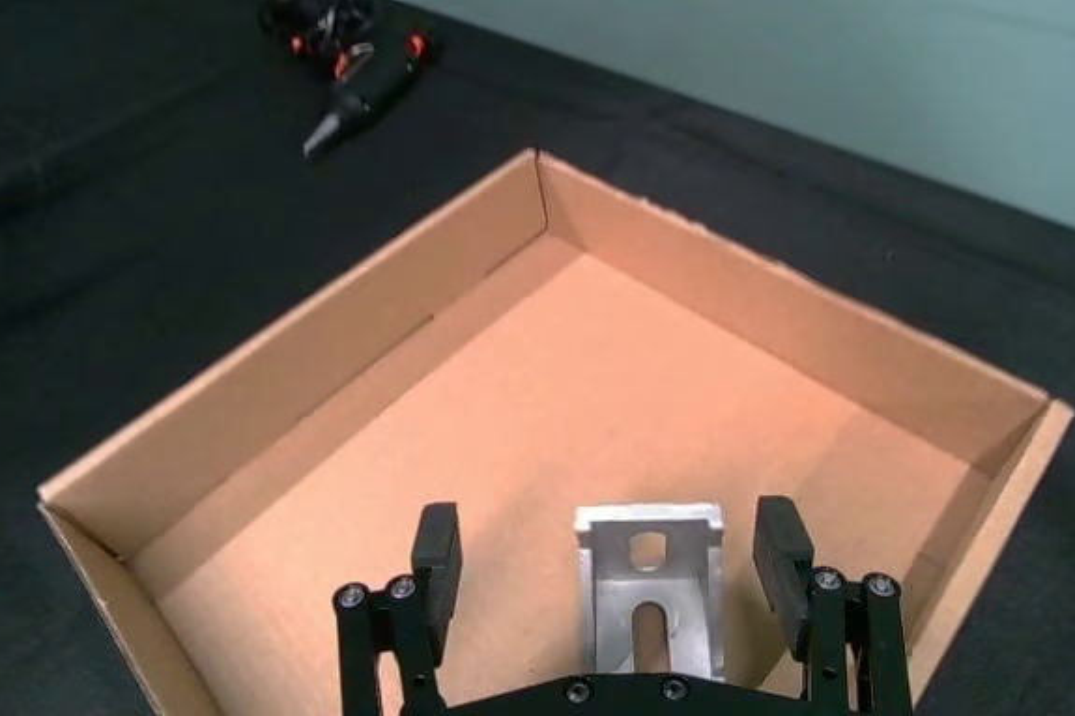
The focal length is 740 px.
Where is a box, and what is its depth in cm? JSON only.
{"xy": [556, 346], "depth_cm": 27.4}
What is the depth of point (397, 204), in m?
0.349
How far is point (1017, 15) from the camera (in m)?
0.502
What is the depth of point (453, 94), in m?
0.414
